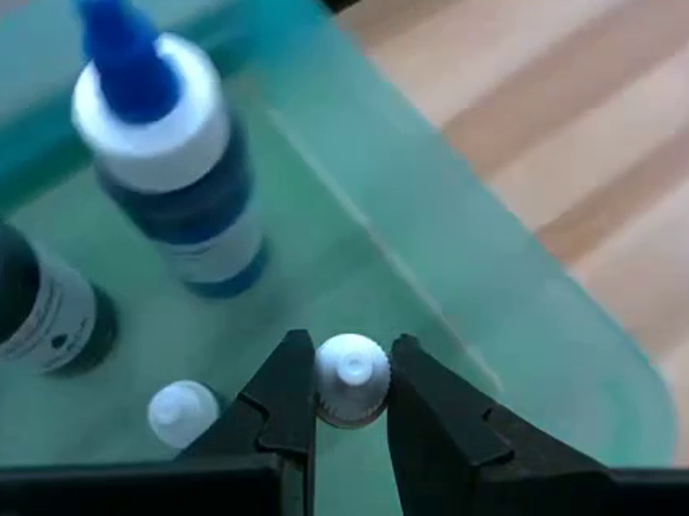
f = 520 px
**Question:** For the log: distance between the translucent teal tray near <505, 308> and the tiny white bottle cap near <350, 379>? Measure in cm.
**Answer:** about 11.3 cm

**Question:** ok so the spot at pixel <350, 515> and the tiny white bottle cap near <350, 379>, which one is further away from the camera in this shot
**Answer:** the spot at pixel <350, 515>

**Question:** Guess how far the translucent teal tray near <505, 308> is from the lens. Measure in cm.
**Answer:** about 19.0 cm

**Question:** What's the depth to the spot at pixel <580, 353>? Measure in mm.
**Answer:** about 187 mm

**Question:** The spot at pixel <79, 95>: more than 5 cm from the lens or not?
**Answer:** yep

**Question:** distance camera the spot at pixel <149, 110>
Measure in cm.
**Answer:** about 9.3 cm

